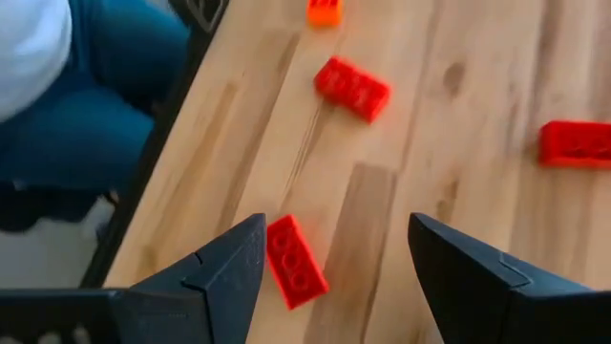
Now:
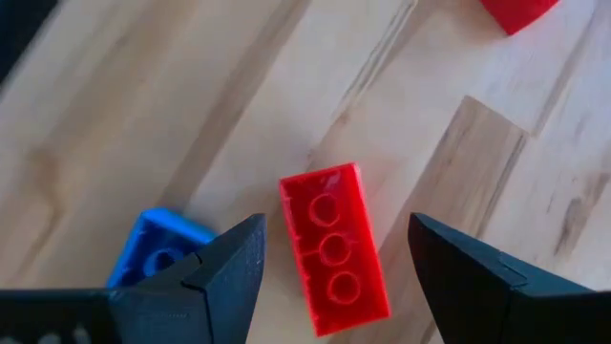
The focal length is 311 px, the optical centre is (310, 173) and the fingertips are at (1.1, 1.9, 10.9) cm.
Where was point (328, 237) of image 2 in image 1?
[285, 255]
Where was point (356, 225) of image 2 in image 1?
[299, 246]
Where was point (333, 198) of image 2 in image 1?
[284, 234]
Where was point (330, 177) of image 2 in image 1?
[281, 224]
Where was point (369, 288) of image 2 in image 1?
[313, 278]
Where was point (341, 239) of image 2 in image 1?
[293, 256]
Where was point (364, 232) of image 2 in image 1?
[303, 249]
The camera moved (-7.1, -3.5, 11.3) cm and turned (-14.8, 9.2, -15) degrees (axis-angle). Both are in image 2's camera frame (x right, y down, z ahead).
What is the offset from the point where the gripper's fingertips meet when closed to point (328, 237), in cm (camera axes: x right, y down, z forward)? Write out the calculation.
Match in image 1: (285, 255)
Lens distortion: small
With the camera's turn undone = (285, 255) rotated by (14.8, -9.2, 15) degrees = (225, 159)
Shift in x = 225 - 328 = -103 px
Pixels from centre = 225 - 310 = -85 px
Depth = (focal length * move right - pixels from centre * move ahead) / shift = (311 * (-7.1) - (-85) * 11.3) / (-103) = (-2208.1 - (-960.5)) / (-103) = -1247.6 / (-103) = 12.1 cm
Right of the camera = (x - centre x) * depth / focal length = (328 - 310) * 12.1 / 311 = 0.7 cm
Down from the camera = (y - centre y) * depth / focal length = (237 - 173) * 12.1 / 311 = 2.5 cm
From the fingertips = (right, down, depth) - fingertips = (0.7, 2.5, 12.1) - (1.1, 1.9, 10.9) = (-0.4, 0.6, 1.2) cm
Between the fingers? maybe
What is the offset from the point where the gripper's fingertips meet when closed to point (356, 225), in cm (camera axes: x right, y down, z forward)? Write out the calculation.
Match in image 1: (299, 246)
Lens distortion: small
With the camera's turn undone = (299, 246) rotated by (14.8, -9.2, 15) degrees = (241, 154)
Shift in x = 241 - 356 = -115 px
Pixels from centre = 241 - 310 = -69 px
Depth = (focal length * move right - pixels from centre * move ahead) / shift = (311 * (-7.1) - (-69) * 11.3) / (-115) = (-2208.1 - (-779.7)) / (-115) = -1428.4 / (-115) = 12.4 cm
Right of the camera = (x - centre x) * depth / focal length = (356 - 310) * 12.4 / 311 = 1.8 cm
Down from the camera = (y - centre y) * depth / focal length = (225 - 173) * 12.4 / 311 = 2.1 cm
From the fingertips = (right, down, depth) - fingertips = (1.8, 2.1, 12.4) - (1.1, 1.9, 10.9) = (0.7, 0.2, 1.5) cm
Between the fingers? maybe
